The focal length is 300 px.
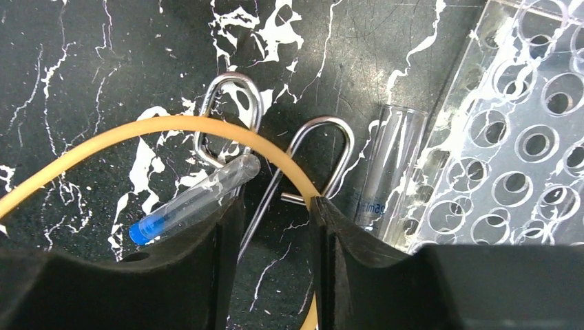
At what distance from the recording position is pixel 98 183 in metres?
0.17

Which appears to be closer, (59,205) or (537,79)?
(537,79)

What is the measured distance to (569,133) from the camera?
137 mm

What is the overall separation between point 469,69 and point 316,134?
75 mm

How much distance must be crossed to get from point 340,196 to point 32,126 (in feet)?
0.56

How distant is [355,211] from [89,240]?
0.516 feet

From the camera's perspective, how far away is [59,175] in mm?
167

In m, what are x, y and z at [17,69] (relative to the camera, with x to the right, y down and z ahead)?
(-0.142, -0.051, 0.152)

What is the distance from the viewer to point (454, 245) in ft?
0.11

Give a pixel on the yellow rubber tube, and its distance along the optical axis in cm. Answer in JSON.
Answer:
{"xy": [172, 124], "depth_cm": 14.9}

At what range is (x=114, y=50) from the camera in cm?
14.6

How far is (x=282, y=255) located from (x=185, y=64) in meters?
0.11

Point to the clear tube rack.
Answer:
[524,137]

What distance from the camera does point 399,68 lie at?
0.14m

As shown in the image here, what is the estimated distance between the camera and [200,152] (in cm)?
15.6

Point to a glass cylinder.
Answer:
[386,166]

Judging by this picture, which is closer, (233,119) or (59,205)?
(233,119)

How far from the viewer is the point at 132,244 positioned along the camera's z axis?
0.574 ft

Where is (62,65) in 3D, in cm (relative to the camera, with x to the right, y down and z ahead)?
(-11.7, -5.2, 15.0)

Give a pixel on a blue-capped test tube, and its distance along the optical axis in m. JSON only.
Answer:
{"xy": [193, 199], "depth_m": 0.162}
